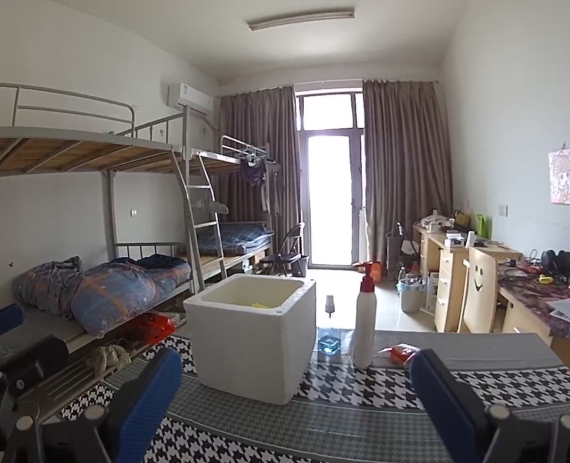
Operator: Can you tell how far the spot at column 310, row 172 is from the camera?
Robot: ~4.01 m
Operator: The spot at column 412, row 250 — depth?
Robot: ~2.97 m
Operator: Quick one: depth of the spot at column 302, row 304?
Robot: ~0.43 m
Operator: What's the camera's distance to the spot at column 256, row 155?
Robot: ~3.25 m
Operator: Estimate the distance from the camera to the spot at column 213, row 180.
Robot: ~4.26 m
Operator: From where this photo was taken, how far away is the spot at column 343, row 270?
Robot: ~3.97 m
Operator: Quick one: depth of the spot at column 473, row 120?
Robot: ~2.31 m
